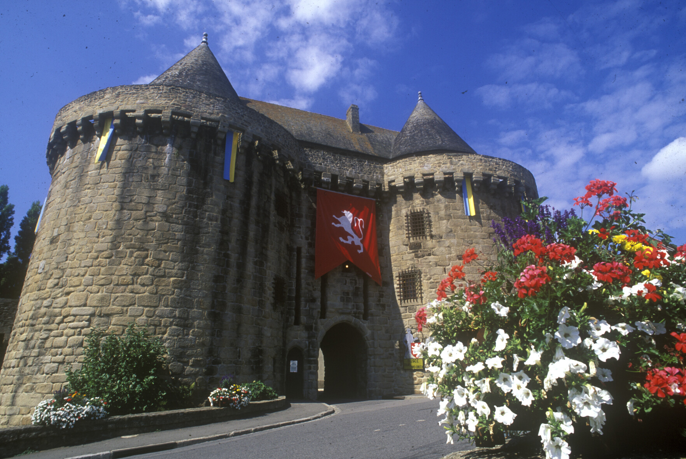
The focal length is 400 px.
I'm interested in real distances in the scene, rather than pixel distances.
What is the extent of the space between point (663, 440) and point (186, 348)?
32.5ft

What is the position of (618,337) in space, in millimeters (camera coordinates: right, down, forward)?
(2245, 880, 3285)

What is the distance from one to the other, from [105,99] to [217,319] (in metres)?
7.76

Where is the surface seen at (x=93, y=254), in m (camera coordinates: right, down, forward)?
(-6.70, 0.68, 10.83)

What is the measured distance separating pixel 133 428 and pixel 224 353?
353 cm

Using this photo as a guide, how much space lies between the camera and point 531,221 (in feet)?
29.5

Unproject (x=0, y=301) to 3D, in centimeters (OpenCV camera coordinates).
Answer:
(-1528, 321, 1803)

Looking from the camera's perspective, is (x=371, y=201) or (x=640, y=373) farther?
(x=371, y=201)

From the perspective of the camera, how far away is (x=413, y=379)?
15.3 m

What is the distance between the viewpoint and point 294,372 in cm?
1429

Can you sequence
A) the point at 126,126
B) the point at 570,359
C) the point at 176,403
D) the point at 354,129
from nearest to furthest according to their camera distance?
1. the point at 570,359
2. the point at 176,403
3. the point at 126,126
4. the point at 354,129

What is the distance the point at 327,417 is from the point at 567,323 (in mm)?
7533

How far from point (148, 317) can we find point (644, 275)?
34.3 feet

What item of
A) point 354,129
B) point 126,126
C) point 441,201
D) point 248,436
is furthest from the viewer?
point 354,129

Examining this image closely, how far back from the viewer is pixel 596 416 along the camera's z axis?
2.78 m

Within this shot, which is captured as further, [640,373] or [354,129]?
[354,129]

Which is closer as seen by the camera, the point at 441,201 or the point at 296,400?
the point at 296,400

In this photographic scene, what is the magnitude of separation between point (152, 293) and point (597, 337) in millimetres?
10295

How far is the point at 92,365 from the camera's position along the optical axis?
918cm

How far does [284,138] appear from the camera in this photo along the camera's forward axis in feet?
49.8

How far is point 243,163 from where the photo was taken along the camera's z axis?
1339cm

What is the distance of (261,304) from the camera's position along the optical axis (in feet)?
42.0

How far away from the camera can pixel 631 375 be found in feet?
11.0
